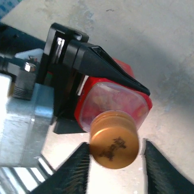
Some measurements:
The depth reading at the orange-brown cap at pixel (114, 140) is 4 inches.
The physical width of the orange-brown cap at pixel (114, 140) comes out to 1 inch.
